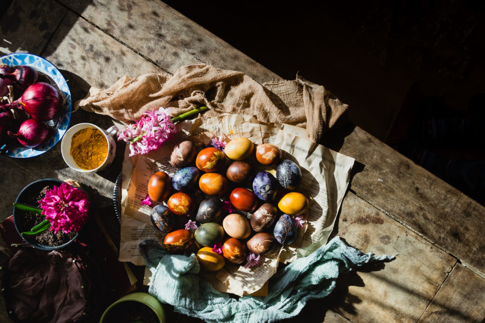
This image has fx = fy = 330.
> please estimate depth for the beige linen cloth located at (220, 97)
1: 673 mm 2: 1237 mm
1
> Depth to the red onion located at (31, 133), please.
1: 348 mm 2: 655 mm
2
> What's the distance to the pile of eggs located at (230, 185) from the camera position?
1: 662 mm 2: 454 mm
1
> Checking: how far is the brown dyed egg located at (159, 186) from my camera right now?
1: 638 mm 2: 399 mm
1
